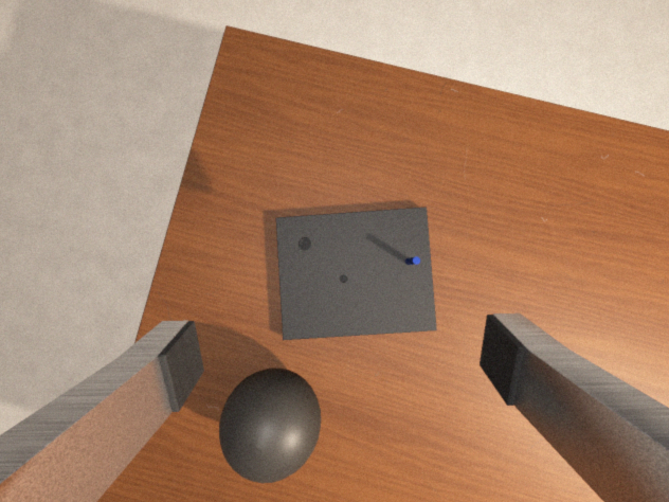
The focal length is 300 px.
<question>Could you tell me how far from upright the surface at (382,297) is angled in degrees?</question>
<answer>90 deg</answer>
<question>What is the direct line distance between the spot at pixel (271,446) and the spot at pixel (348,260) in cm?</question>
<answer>13 cm</answer>
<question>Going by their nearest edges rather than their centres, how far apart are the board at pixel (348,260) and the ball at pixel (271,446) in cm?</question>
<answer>2 cm</answer>
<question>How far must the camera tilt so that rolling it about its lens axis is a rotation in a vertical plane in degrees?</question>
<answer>86 deg</answer>
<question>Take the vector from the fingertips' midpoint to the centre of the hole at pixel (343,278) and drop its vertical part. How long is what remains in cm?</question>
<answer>2 cm</answer>
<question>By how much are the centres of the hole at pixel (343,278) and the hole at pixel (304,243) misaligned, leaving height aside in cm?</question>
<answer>4 cm</answer>
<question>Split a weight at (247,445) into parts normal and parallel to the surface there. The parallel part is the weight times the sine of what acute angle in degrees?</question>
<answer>11 deg</answer>
